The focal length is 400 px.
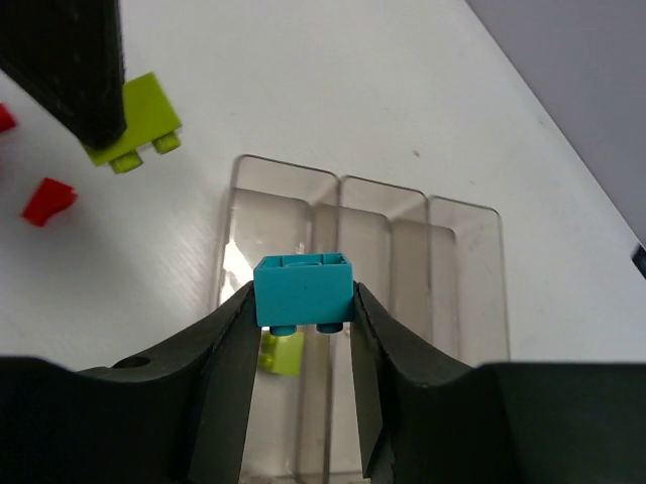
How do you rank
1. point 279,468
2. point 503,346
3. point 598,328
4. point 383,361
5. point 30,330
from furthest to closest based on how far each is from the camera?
point 598,328
point 503,346
point 279,468
point 30,330
point 383,361

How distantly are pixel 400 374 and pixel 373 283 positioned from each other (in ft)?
0.964

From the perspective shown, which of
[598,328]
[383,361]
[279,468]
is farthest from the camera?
[598,328]

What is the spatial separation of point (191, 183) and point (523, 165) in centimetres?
37.8

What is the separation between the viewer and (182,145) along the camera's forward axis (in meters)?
0.324

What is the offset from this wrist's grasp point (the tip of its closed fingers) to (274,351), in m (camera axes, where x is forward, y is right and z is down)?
(0.131, -0.029, 0.057)

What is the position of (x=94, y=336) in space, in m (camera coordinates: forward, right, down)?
(0.271, -0.158, 0.061)

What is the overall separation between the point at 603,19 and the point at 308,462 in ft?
1.719

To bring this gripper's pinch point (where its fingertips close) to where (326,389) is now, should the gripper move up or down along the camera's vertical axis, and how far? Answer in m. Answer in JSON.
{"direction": "down", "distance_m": 0.080}

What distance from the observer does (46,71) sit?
0.356 ft

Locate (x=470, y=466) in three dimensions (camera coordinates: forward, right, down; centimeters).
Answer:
(3.8, 1.4, 2.1)

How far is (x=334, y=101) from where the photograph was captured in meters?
0.389

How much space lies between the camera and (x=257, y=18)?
1.242 feet

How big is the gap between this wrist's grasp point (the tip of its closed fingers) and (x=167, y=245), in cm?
19.1

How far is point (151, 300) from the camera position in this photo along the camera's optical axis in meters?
0.290

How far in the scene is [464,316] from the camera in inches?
14.99

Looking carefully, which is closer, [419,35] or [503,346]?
[503,346]

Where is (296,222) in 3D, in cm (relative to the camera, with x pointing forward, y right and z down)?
(34.5, -2.4, -2.2)

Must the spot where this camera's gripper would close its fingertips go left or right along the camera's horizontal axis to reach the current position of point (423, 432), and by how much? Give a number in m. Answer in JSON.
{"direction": "right", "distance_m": 0.020}

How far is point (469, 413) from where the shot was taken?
38mm

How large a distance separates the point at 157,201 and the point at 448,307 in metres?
0.278

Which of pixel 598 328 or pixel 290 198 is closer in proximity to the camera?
pixel 290 198

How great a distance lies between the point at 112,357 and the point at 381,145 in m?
0.299

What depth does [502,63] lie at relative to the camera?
497 millimetres

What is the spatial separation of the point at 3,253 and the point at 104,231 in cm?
6.2

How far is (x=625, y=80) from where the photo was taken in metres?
0.433

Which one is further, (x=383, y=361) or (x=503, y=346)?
(x=503, y=346)
